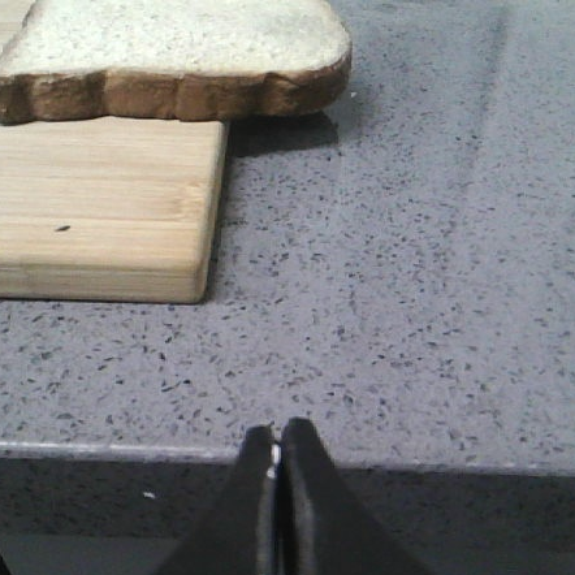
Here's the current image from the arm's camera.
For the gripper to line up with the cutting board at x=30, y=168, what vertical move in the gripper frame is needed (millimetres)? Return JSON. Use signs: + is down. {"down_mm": -36}
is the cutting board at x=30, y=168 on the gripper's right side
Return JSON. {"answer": false}
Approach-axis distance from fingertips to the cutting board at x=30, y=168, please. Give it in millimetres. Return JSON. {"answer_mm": 118}
